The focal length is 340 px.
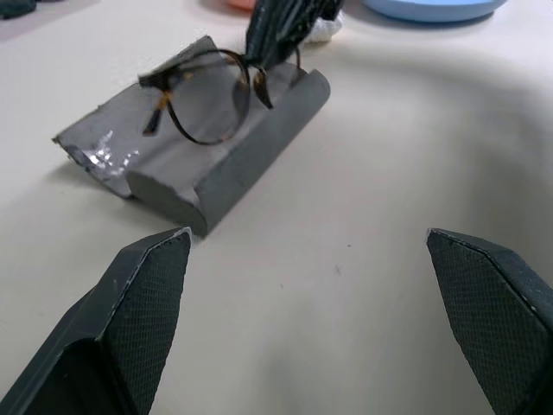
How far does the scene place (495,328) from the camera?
0.07 metres

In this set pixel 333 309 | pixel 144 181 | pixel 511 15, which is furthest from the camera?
pixel 511 15

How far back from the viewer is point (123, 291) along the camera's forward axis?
63 millimetres

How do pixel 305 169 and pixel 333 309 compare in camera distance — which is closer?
pixel 333 309

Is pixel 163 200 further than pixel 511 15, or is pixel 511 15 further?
pixel 511 15

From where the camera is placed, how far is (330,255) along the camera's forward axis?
0.18m

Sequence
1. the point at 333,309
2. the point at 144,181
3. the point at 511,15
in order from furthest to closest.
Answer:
1. the point at 511,15
2. the point at 144,181
3. the point at 333,309

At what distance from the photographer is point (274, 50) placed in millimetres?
189

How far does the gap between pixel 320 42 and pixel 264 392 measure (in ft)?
1.14

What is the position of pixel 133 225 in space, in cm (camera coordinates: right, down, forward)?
(-8.3, 1.0, 20.0)

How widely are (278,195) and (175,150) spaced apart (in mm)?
87

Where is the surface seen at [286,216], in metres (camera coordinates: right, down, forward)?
(0.006, 0.005, 0.200)

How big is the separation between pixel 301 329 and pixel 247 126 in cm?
12.4

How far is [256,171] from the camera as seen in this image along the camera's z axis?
22.0 cm

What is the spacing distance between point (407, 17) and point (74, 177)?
1.268 feet

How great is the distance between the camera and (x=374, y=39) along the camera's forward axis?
0.36 metres

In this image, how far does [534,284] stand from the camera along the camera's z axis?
0.07 metres

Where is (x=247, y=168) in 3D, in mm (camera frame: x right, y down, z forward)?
(-17, -25, 213)

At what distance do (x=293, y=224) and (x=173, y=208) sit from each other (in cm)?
6.9

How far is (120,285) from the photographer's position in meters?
0.07

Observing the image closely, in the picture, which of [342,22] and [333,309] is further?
[342,22]

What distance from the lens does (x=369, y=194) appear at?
20.7 centimetres

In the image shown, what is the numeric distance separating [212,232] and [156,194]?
38mm
